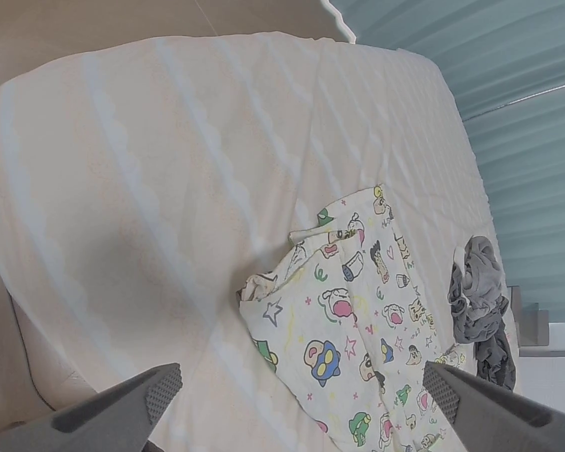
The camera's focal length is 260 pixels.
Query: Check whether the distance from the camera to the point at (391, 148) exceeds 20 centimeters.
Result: yes
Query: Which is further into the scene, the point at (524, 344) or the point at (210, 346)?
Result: the point at (524, 344)
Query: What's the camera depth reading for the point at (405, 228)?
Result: about 43.0 centimeters
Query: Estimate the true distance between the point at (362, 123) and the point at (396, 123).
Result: about 14.9 centimeters
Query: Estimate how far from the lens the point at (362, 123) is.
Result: about 40.9 centimeters
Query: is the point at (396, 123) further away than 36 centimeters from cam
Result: yes
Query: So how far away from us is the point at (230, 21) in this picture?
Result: about 83.7 centimeters
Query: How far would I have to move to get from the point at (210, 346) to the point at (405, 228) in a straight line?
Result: about 37.6 centimeters
